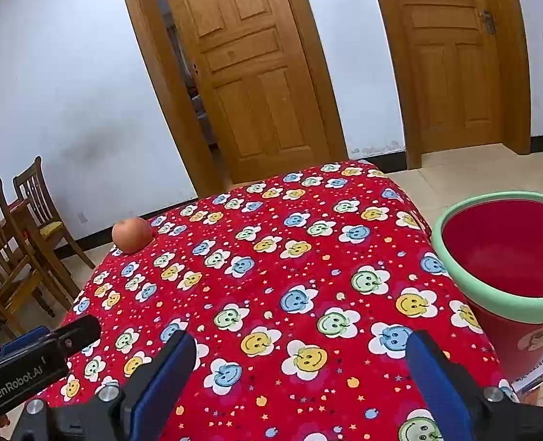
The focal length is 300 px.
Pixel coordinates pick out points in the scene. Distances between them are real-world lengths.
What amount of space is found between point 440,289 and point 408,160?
1.608 metres

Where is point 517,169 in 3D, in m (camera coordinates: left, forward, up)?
(-1.478, 1.330, 0.368)

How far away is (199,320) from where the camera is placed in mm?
299

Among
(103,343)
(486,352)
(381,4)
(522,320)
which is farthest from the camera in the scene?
(381,4)

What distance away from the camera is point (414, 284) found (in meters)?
0.251

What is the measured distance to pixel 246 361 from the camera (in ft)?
0.776

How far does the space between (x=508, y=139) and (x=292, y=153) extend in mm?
1581

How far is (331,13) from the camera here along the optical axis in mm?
1254

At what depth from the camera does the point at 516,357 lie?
26.4 cm

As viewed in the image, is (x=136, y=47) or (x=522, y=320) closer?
(x=522, y=320)

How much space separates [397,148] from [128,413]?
5.923ft

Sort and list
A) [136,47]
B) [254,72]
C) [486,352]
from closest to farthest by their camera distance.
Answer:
[486,352] < [136,47] < [254,72]

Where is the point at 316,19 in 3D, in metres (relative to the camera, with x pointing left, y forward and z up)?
(-0.202, 1.282, 1.063)

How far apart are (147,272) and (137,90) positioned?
156.7 cm

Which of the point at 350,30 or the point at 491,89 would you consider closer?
the point at 350,30

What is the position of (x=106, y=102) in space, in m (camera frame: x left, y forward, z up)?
(1.069, 1.597, 0.786)

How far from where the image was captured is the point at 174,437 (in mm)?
185

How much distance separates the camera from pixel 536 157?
1.372m

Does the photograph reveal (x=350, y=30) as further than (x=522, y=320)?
Yes

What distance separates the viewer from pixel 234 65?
173.5 cm

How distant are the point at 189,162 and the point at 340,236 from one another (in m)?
1.610

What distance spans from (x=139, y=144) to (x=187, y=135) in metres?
0.341

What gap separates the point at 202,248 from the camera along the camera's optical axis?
435 millimetres
